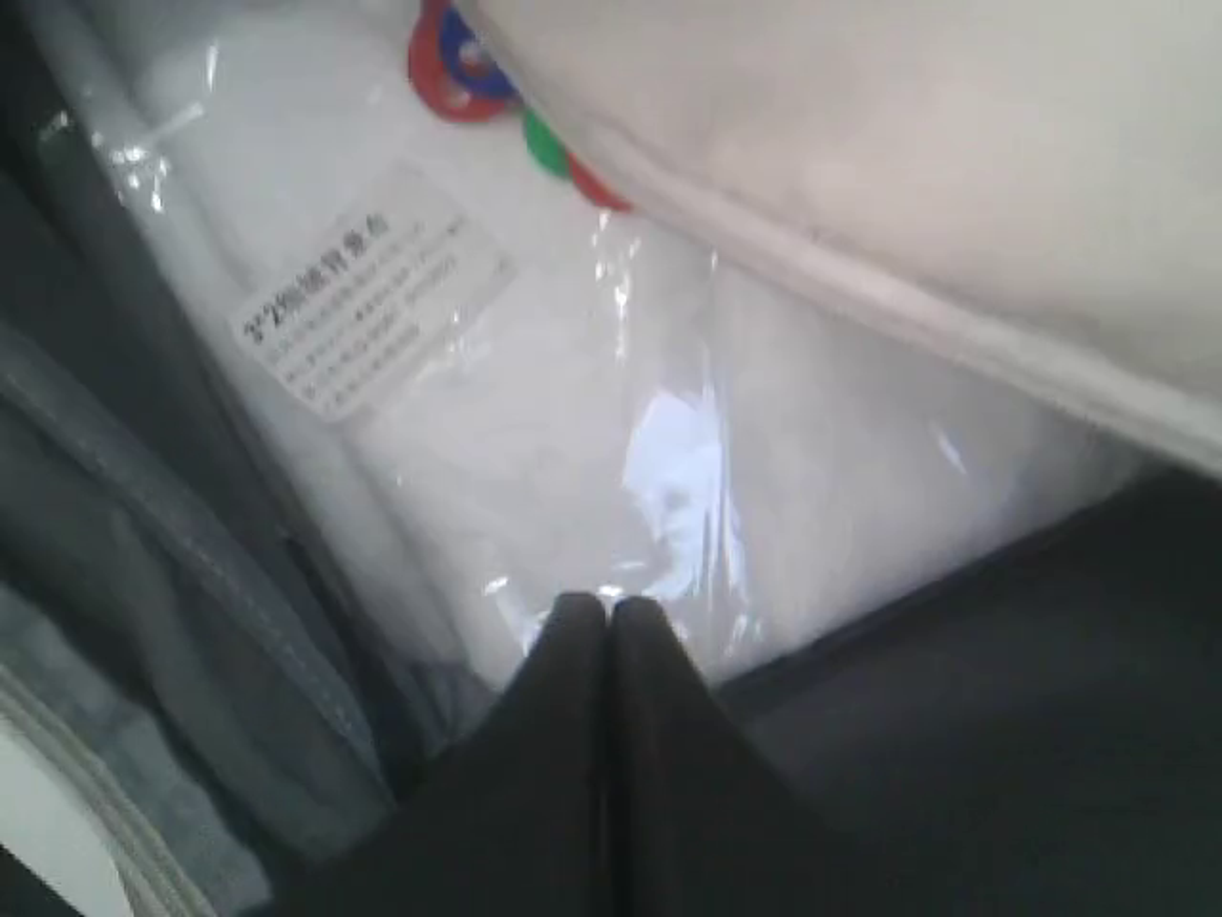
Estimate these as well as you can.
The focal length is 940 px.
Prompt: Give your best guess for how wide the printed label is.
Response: 3.3 centimetres.

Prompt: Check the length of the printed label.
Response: 5.1 centimetres.

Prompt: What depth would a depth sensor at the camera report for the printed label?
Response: 19.2 centimetres.

